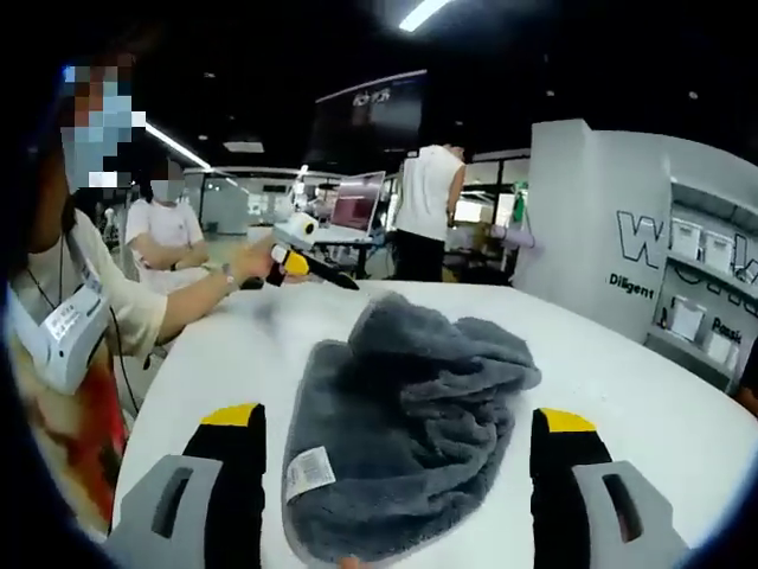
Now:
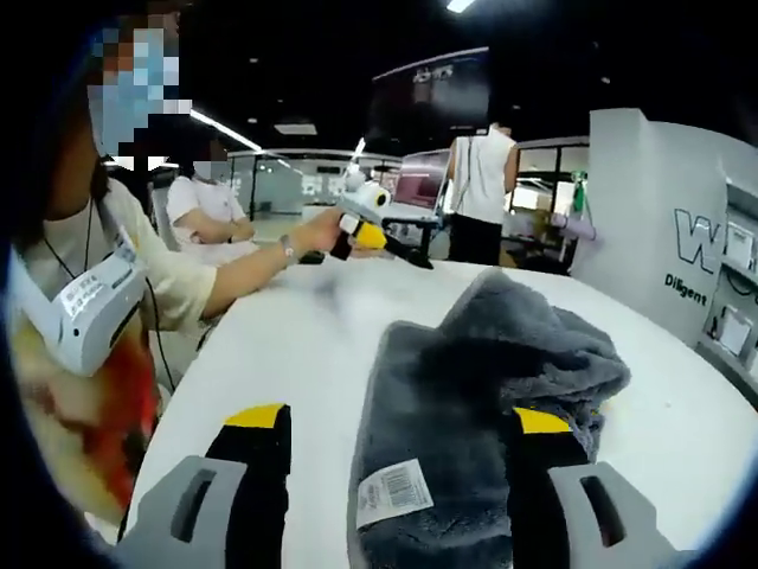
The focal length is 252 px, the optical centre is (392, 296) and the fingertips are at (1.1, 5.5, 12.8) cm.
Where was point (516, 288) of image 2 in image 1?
[407, 307]
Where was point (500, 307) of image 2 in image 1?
[392, 324]
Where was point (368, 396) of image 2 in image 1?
[297, 406]
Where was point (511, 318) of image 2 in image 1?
[403, 333]
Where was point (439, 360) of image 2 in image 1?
[357, 372]
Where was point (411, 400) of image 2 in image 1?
[331, 406]
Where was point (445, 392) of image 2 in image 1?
[361, 398]
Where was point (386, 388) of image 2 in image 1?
[311, 398]
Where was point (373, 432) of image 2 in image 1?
[300, 432]
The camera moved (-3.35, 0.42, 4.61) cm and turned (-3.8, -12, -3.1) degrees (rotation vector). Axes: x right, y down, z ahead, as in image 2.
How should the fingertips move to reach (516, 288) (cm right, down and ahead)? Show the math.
Match in image 1: (407, 307)
Lens distortion: too large to triangulate
Estimated depth: about 17.0 cm
Right of the camera: about 9.2 cm
Down from the camera: about -0.6 cm
Offset = (right, down, depth) - fingertips = (9.2, -0.6, 17.0) - (1.1, 5.5, 12.8) = (8.1, -6.1, 4.2) cm
Would the fingertips close on that exact spot? no
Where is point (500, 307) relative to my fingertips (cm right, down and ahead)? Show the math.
Match in image 1: (392, 324)
Lens distortion: too large to triangulate
Estimated depth: about 16.9 cm
Right of the camera: about 7.8 cm
Down from the camera: about 0.8 cm
Offset = (right, down, depth) - fingertips = (7.8, 0.8, 16.9) - (1.1, 5.5, 12.8) = (6.7, -4.7, 4.1) cm
Would the fingertips close on that exact spot? no
